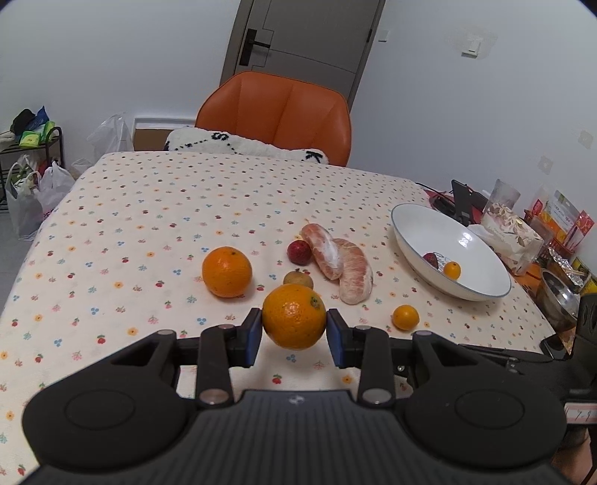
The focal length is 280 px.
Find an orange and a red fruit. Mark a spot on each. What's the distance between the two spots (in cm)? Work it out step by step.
Orange: pixel (227, 271), depth: about 20.8 cm
Red fruit: pixel (299, 253), depth: about 27.5 cm
Difference across the image: about 5.8 cm
Depth difference = 27.5 - 20.8 = 6.7 cm
Straight-line distance = sqrt(difference across the image^2 + depth difference^2) = sqrt(5.8^2 + 6.7^2) = 8.9 cm
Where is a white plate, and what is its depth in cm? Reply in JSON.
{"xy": [421, 230], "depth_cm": 40.3}
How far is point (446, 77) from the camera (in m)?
0.981
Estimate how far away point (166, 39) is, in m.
1.087
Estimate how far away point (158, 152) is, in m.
0.432
